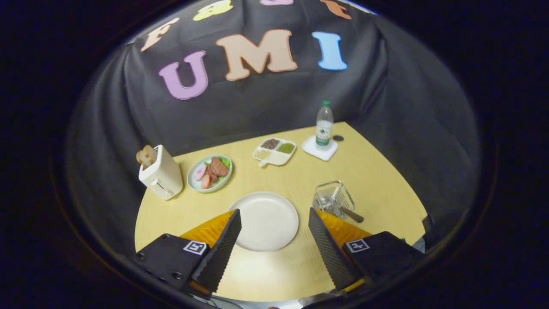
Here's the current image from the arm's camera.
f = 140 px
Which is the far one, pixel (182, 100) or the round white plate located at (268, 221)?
pixel (182, 100)
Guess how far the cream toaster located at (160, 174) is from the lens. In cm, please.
approximately 35.5 cm
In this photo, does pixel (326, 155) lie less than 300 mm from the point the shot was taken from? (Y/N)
N
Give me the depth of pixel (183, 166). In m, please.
approximately 0.578 m
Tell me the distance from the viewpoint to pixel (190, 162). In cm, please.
approximately 59.5 cm
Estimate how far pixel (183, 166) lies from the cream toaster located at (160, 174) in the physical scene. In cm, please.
approximately 23.2 cm
